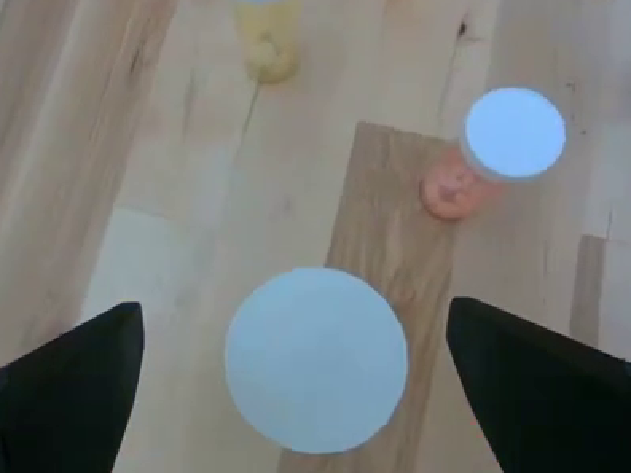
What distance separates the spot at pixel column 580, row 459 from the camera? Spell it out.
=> Seven centimetres
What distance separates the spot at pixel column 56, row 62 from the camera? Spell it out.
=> Twenty-one centimetres
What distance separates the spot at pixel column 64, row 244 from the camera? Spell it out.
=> Twenty centimetres
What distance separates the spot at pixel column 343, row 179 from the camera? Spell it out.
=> Twenty-one centimetres
